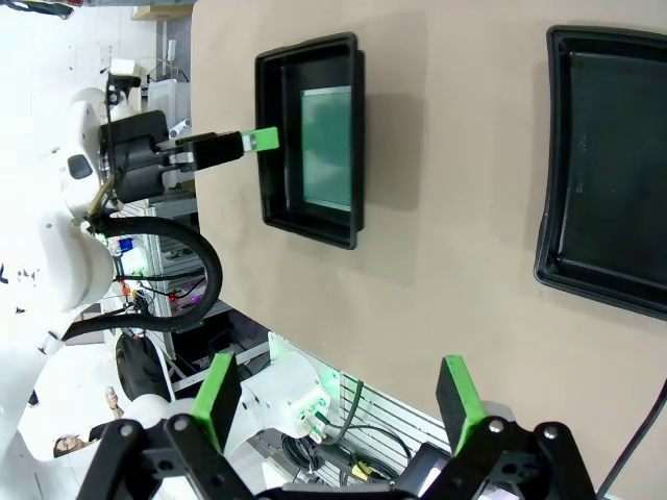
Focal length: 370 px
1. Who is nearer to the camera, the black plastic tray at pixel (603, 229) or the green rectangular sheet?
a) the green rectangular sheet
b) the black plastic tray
b
